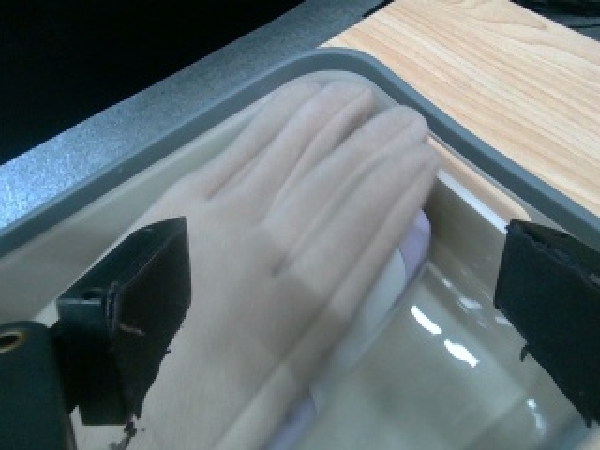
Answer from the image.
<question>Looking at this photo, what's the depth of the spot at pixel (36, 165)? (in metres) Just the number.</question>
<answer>1.229</answer>
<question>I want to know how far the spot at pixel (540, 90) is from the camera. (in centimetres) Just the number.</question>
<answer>28.2</answer>
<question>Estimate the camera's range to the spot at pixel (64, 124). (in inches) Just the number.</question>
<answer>47.4</answer>
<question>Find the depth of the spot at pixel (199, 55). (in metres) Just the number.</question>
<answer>1.314</answer>
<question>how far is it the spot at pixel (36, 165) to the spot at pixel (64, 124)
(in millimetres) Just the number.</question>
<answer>157</answer>
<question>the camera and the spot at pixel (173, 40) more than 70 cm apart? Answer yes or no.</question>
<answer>Yes</answer>
